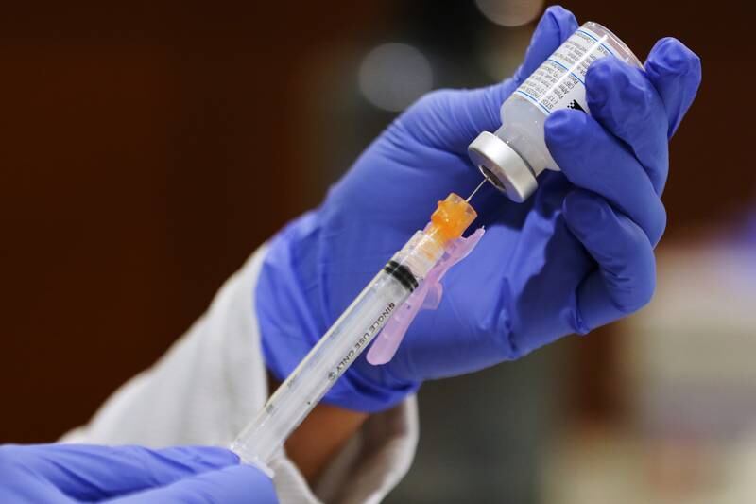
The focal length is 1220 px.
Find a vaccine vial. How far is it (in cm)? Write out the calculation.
Position in the image: (536, 105)
Endpoints: (490, 182), (604, 27)
Size in the image = sqrt((604 - 490)^2 + (182 - 27)^2) = 192 px
True size ≈ 4.8 cm
Distance from the camera = focal length * true size / size in the image = 1220 * 4.8 / 192 = 30.5 cm
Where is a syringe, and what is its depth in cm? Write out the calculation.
Position in the image: (352, 333)
Endpoints: (242, 460), (478, 187)
Size in the image = sqrt((478 - 242)^2 + (460 - 187)^2) = 361 px
True size ≈ 9.5 cm
Distance from the camera = focal length * true size / size in the image = 1220 * 9.5 / 361 = 32.1 cm
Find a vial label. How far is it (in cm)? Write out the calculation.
Position in the image: (565, 74)
Endpoints: (536, 105), (599, 35)
Size in the image = sqrt((599 - 536)^2 + (105 - 35)^2) = 94 px
True size ≈ 2.3 cm
Distance from the camera = focal length * true size / size in the image = 1220 * 2.3 / 94 = 29.9 cm
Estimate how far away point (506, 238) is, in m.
0.359
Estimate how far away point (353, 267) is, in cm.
38.4
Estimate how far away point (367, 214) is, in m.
0.384
